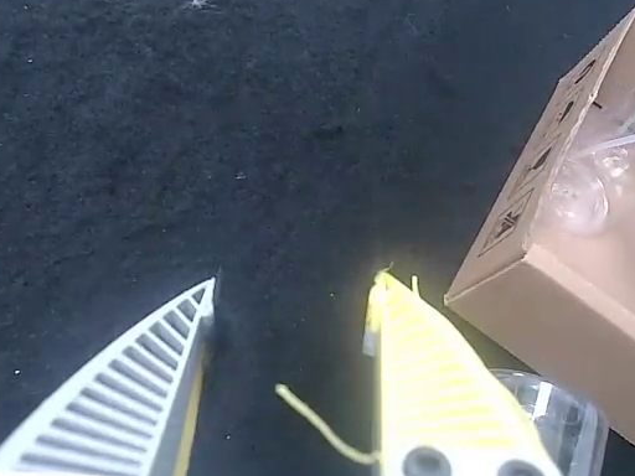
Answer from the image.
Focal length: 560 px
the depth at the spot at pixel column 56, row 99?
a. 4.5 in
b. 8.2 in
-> b
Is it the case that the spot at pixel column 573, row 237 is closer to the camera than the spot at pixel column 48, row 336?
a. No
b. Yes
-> a
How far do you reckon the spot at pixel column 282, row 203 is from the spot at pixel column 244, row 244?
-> 0.9 in.
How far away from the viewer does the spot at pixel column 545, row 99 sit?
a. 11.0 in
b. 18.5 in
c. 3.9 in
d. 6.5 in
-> a
